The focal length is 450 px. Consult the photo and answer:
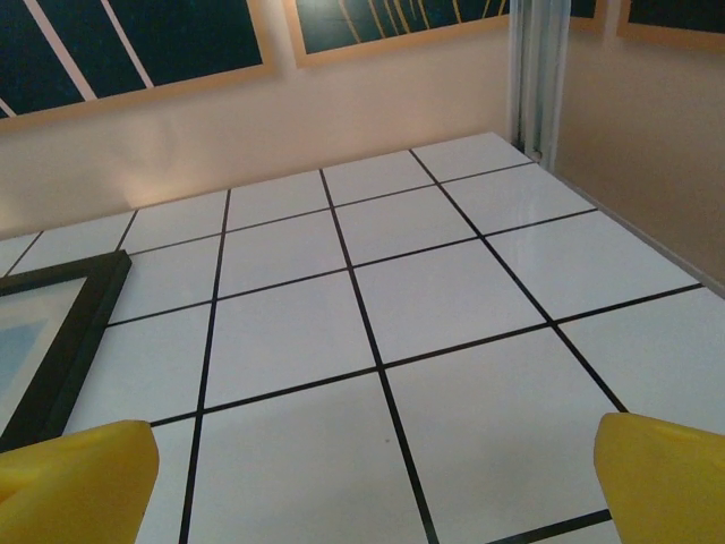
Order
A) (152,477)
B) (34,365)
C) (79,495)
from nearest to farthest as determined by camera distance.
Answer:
(79,495) < (152,477) < (34,365)

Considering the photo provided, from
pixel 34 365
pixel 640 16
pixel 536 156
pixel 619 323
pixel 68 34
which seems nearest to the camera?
pixel 619 323

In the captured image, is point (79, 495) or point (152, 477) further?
point (152, 477)

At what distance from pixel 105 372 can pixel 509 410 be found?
9.33 inches

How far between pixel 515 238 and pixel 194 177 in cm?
33.3

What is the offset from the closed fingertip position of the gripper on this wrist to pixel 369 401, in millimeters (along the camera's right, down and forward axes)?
(2, 29, 135)

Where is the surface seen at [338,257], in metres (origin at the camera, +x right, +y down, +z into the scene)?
(-0.018, -0.014, 0.339)

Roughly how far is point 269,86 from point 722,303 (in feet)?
1.320

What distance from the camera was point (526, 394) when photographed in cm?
21.6

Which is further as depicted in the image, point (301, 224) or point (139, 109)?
point (139, 109)

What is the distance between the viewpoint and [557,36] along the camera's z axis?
42.6 cm

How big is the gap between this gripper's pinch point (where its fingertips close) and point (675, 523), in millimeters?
53

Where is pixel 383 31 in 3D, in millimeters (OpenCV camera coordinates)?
(21, -238, 431)

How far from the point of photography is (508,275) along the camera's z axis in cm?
29.1

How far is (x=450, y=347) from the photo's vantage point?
249 mm

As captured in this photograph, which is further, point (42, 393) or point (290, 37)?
point (290, 37)

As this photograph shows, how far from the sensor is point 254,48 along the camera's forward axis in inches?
16.42

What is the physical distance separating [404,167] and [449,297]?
0.211 metres

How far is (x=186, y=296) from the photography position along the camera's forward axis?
12.94 inches

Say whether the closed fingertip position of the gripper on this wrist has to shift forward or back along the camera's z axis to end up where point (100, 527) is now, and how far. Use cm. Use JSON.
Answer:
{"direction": "back", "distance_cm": 1.7}

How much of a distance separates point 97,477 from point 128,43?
1.423 feet

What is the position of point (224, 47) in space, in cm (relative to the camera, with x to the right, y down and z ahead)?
(-12.7, -21.3, 41.2)

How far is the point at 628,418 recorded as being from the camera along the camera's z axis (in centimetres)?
8.3

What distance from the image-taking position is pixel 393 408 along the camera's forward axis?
22.2cm

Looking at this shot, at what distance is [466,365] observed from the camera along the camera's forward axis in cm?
23.7

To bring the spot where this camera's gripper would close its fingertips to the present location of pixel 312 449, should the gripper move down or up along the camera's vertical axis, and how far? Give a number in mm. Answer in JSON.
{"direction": "down", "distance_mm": 47}

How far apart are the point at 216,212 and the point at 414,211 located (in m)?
0.195
